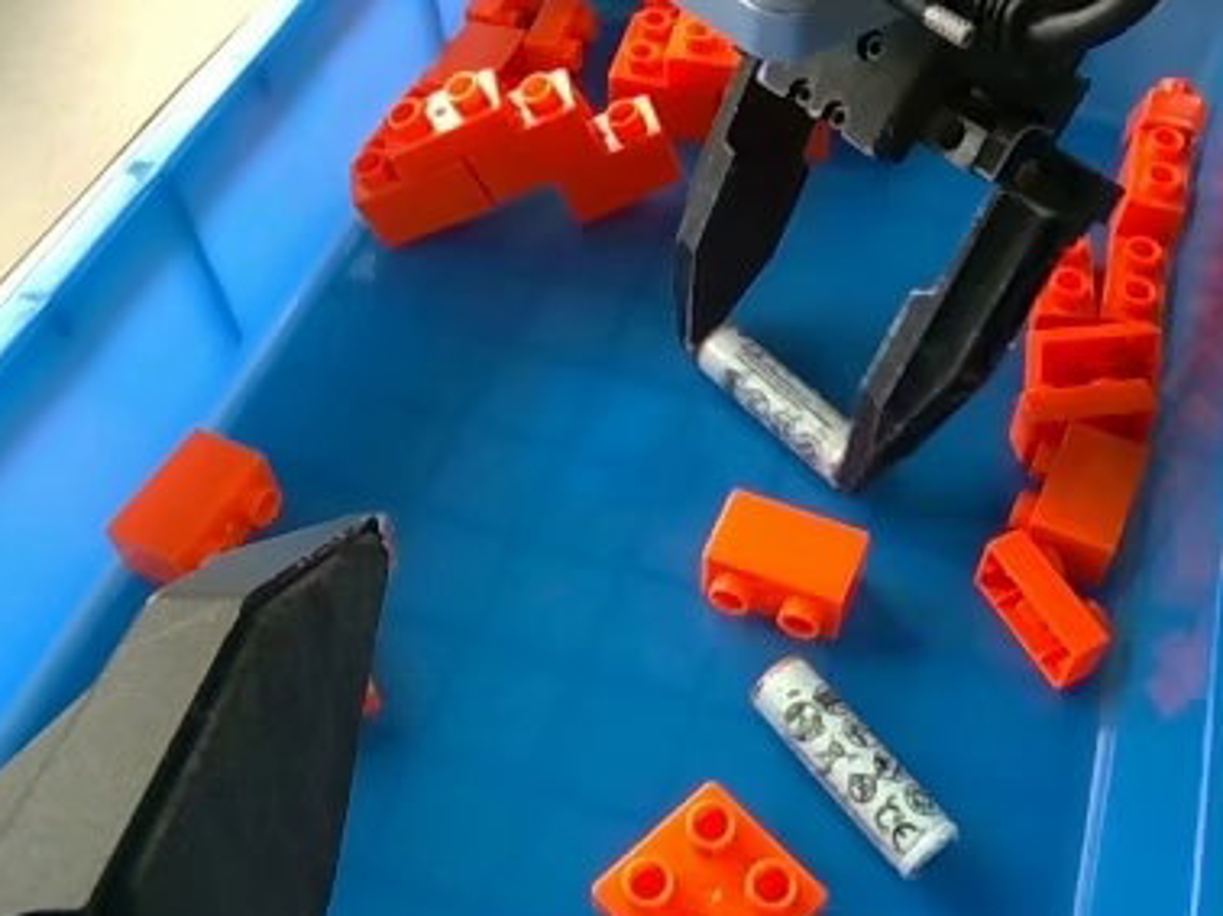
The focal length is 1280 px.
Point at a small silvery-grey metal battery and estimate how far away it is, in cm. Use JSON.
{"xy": [810, 716], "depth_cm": 23.2}
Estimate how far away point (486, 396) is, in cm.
29.1
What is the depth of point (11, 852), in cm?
6.0
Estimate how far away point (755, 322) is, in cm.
30.4
